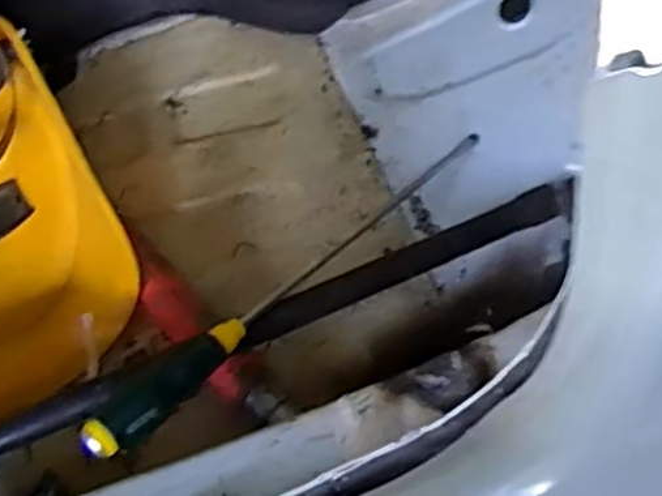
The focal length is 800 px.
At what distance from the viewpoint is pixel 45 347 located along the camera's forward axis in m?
0.713

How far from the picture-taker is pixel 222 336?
0.567 meters

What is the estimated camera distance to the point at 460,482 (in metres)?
0.436

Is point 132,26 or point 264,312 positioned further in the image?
point 132,26

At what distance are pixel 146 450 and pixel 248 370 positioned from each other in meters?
0.113

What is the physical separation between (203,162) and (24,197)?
0.539 feet

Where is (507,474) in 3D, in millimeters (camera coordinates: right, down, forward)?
(94, 121, 424)

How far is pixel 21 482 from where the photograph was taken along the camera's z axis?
57.5 centimetres

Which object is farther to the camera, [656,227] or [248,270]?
[248,270]

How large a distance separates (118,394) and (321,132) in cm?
32.9

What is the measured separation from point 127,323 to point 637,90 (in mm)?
537

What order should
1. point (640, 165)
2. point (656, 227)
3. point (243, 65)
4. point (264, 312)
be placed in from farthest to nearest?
1. point (243, 65)
2. point (264, 312)
3. point (656, 227)
4. point (640, 165)

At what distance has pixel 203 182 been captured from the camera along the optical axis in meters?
0.757

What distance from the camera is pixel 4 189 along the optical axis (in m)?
0.752

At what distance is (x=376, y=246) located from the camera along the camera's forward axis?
66.6cm

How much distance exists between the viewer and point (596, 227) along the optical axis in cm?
28.4

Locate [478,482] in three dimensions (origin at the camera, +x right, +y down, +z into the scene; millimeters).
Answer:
(80, 127, 431)

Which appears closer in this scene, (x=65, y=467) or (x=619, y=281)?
(x=619, y=281)

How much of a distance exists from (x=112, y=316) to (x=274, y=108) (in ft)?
0.849

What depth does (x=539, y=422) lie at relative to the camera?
40.8 cm

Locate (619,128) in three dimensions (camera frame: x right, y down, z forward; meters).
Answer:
(0.088, -0.037, 0.242)

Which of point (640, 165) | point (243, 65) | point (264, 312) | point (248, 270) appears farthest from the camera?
point (243, 65)

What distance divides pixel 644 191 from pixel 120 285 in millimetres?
487
